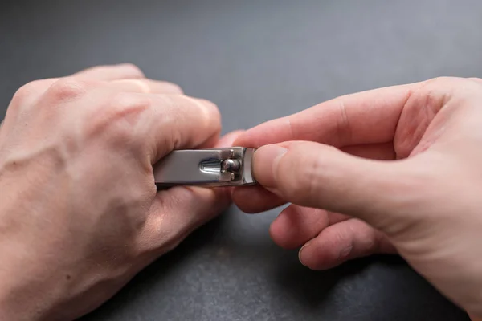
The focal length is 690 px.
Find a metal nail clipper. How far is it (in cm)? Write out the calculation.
Location: (206, 168)
Edges: (154, 171), (251, 164)
Size in pixels = √((251 − 154)² + (171 − 164)²) = 97 px
Real size ≈ 4.3 cm
Depth = focal length × real size ÷ size in pixels = 690 × 4.3 ÷ 97 = 30.6 cm
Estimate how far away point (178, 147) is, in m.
0.31
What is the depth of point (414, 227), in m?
0.24
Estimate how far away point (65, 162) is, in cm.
28.4
